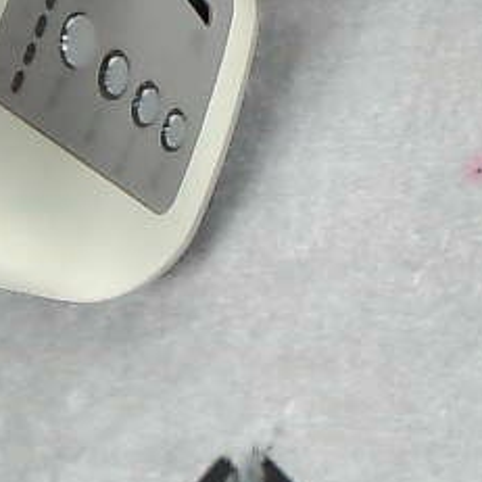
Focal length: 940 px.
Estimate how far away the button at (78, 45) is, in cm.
24.4
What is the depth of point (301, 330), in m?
0.346
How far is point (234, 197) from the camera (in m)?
0.365
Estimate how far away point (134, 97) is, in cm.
28.2
